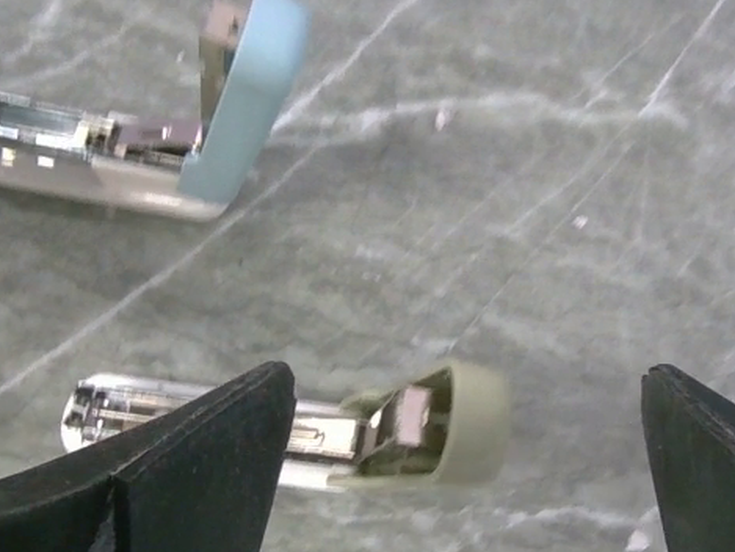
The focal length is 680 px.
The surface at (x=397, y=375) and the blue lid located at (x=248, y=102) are 11.9 centimeters apart.
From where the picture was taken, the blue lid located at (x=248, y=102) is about 19.8 centimeters away.
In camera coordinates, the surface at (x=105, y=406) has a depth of 25.1 centimeters.
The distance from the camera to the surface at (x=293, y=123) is 30.4 centimeters.
